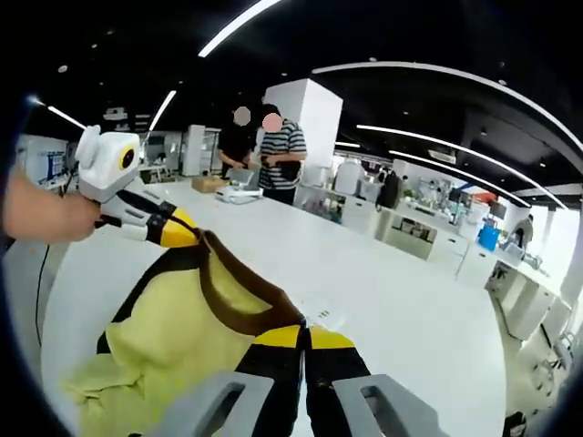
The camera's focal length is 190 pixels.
### Where along the depth axis is pixel 381,242, counting from the camera, in cm? A rough figure will do. Reply in plain English.
Along the camera's viewing axis, pixel 381,242 is 82 cm out.

### What's the depth of pixel 218,202 in this frame, in cm? A rough figure will do. Reply in plain English.
The range from the camera to pixel 218,202 is 101 cm.

### From where the camera stands, is pixel 305,266 or pixel 382,228 closer? Reply in plain English.
Between pixel 305,266 and pixel 382,228, the one that comes first in depth is pixel 305,266.

### Is pixel 386,253 more distant from the camera than 30 cm? Reply YES or NO.
YES

### Does pixel 283,170 appear closer to the camera than pixel 405,271 in this picture? Reply YES or NO.
NO

### how far apart pixel 405,271 and pixel 283,170
Give it in cm. A rough figure will do. Reply in plain English.
Going straight from pixel 405,271 to pixel 283,170 covers 121 cm.

### How far is pixel 386,253 located from pixel 218,202, in cm? A rough figure will do. Reply in plain English.
The estimated distance from pixel 218,202 to pixel 386,253 is 89 cm.

